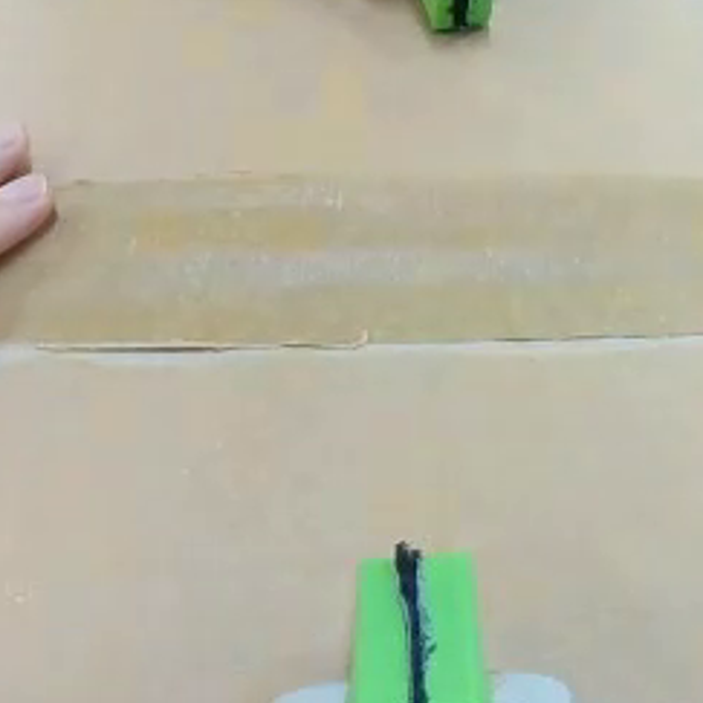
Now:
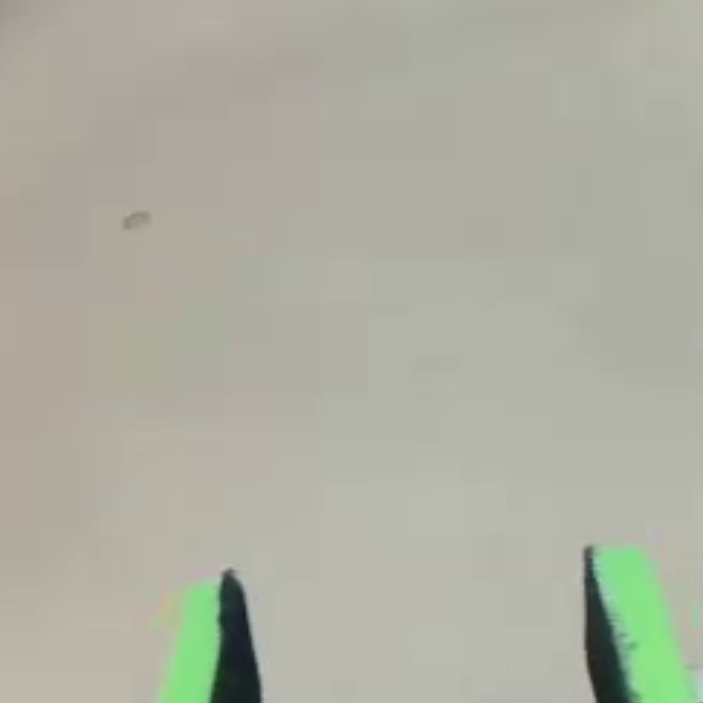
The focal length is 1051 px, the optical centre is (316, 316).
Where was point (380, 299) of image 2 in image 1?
hidden
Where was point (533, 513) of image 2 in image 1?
out of view
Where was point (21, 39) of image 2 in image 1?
out of view
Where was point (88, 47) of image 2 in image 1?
out of view
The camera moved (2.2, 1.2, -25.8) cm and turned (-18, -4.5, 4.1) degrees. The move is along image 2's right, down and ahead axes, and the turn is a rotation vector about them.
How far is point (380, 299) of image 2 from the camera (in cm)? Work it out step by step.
In image 1: hidden, so can't triangulate
Estimated depth: about 53.7 cm
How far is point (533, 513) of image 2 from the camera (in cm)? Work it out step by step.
In image 1: out of view, so can't triangulate
Estimated depth: about 48.2 cm
